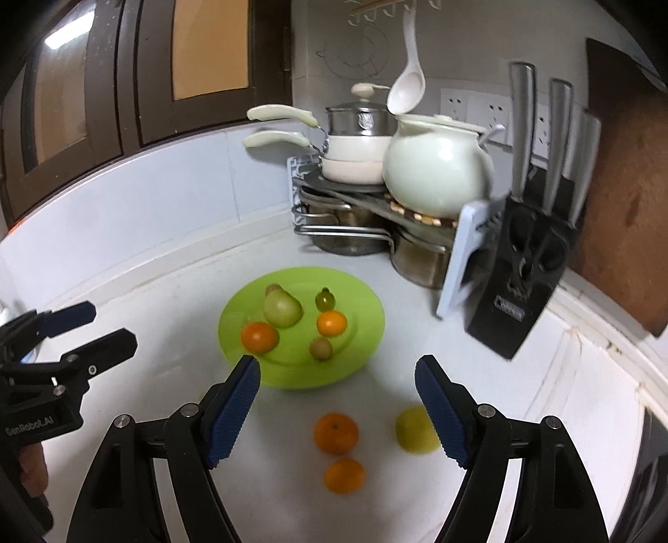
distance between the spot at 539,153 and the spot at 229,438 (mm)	485
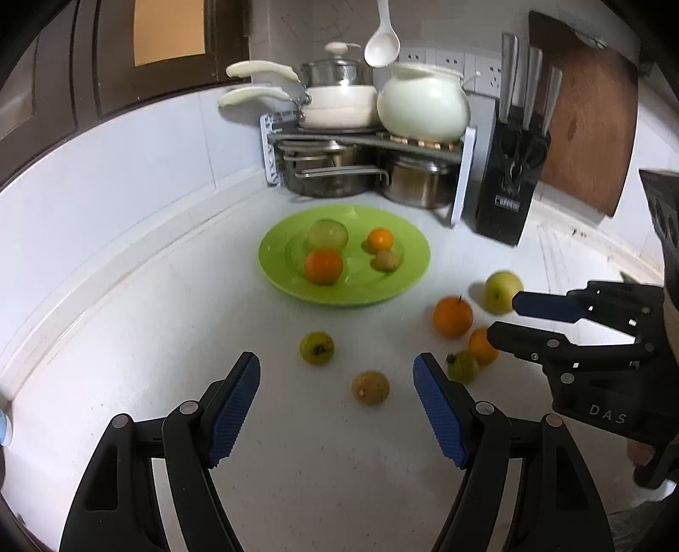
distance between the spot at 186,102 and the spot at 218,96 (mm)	69
